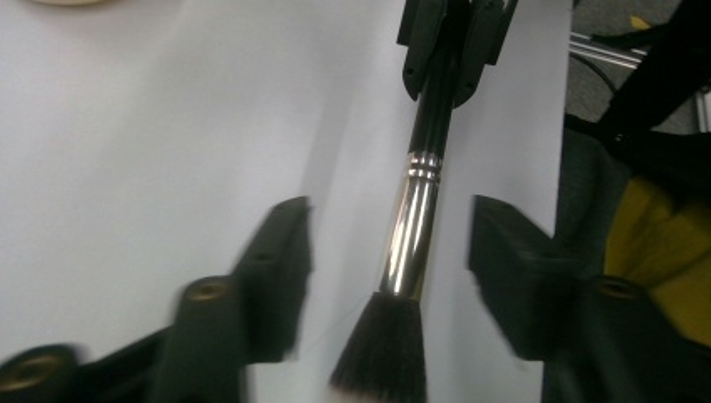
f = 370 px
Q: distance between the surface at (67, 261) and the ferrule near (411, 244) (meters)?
0.153 m

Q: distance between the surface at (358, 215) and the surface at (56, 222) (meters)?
0.139 m

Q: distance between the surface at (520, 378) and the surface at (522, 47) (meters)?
0.192 m

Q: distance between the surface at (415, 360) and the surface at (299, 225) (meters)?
0.045 m

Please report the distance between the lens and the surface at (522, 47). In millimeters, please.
229 mm

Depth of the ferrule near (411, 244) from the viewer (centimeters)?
11.0 cm

